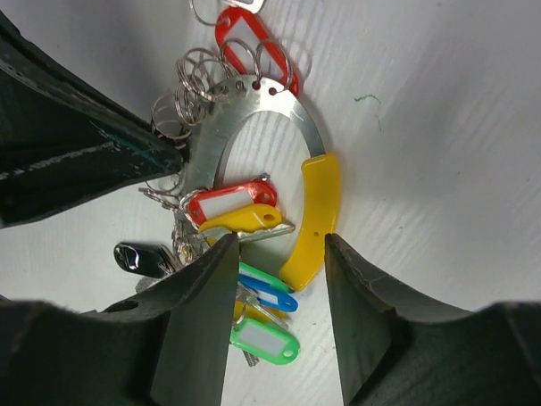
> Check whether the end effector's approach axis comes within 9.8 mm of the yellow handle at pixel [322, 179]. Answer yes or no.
no
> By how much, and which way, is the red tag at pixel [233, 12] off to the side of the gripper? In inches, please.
0.8 in left.
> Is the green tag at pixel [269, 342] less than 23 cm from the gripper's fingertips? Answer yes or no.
yes
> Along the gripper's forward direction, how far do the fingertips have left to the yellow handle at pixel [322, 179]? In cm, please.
The yellow handle at pixel [322, 179] is 3.1 cm ahead.
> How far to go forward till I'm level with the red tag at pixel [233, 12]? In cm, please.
Still 7.7 cm.
